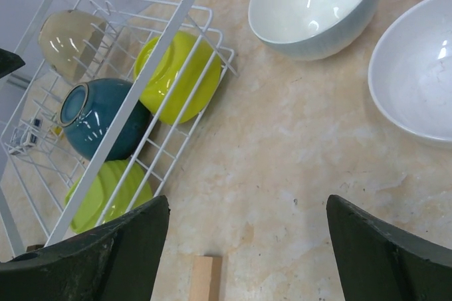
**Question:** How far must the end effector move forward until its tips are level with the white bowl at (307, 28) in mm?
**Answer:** That'd be 226 millimetres.

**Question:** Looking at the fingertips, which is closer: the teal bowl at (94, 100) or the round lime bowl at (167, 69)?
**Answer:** Closest is the round lime bowl.

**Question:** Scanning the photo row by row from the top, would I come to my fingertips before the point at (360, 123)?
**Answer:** No.

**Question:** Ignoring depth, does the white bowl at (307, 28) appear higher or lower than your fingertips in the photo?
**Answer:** The white bowl at (307, 28) is higher in the photo.

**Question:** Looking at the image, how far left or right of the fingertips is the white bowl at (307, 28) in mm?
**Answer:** 60 millimetres right.

